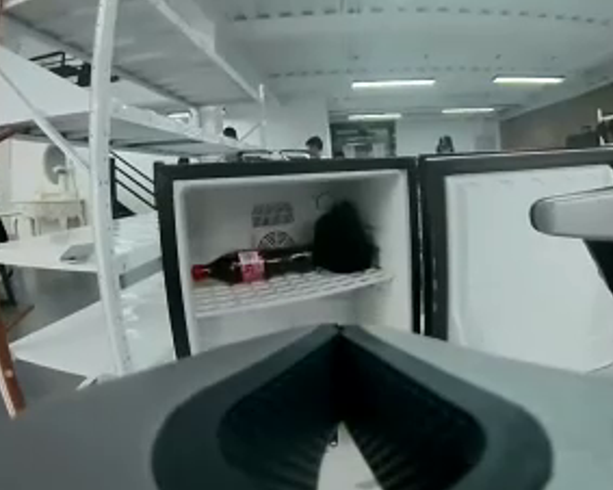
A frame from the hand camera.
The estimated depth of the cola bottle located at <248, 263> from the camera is 60.6 cm.
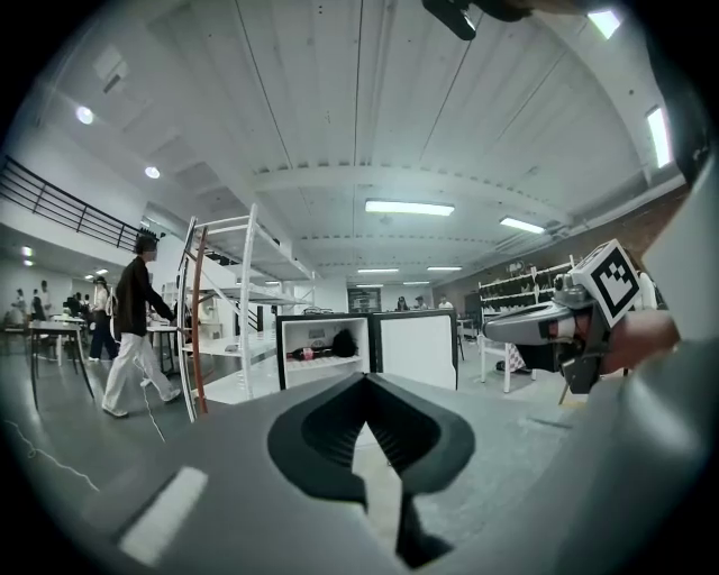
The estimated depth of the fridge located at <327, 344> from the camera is 88.1 cm.
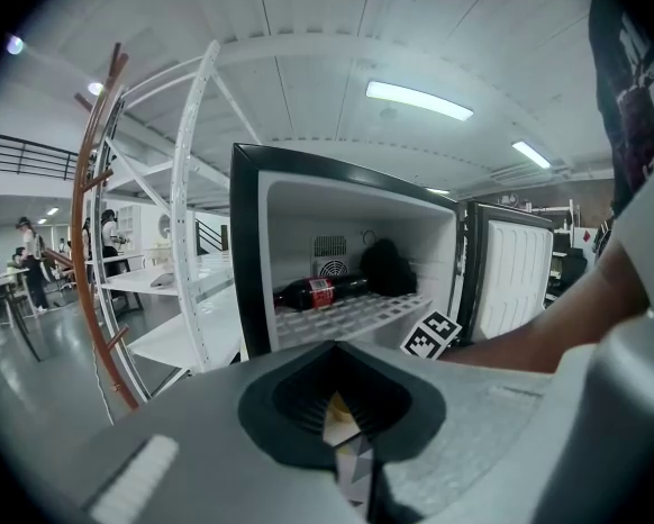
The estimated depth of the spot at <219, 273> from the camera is 66.2 cm.
